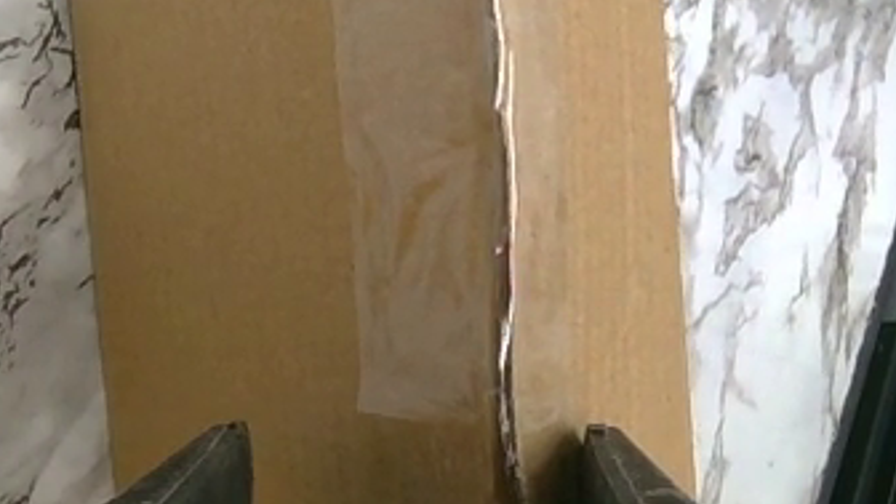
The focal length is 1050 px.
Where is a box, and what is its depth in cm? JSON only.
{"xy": [377, 92], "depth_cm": 14.5}
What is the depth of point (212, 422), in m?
0.174
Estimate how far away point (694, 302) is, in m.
0.353
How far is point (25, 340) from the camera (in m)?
0.184
